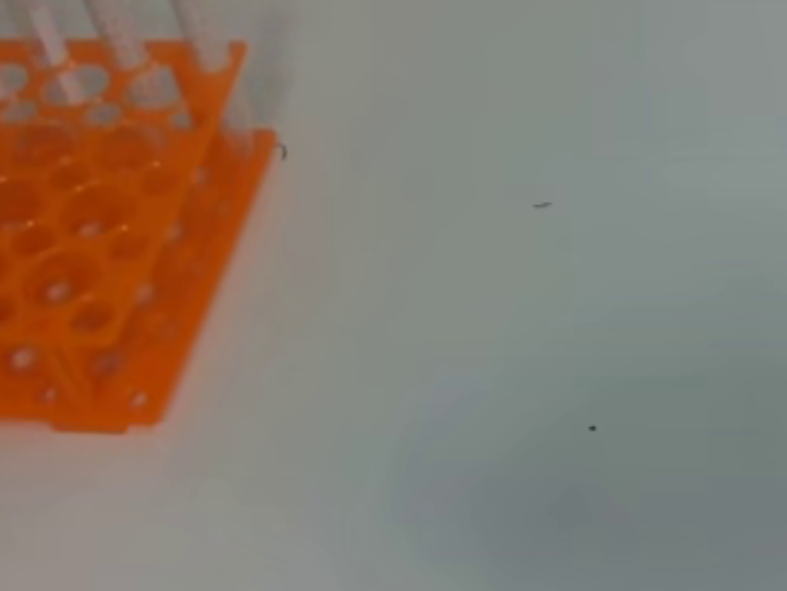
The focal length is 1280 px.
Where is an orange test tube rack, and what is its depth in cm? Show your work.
Position in the image: (62, 235)
Opposite edges: (83, 41), (83, 429)
Span in the image = 429 − 41 = 388 px
True span ≈ 15.1 cm
Depth = focal length × true span ÷ span in the image = 1280 × 15.1 ÷ 388 = 49.8 cm
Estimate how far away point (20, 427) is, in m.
0.493
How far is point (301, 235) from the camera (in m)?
0.559
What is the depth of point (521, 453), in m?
0.471
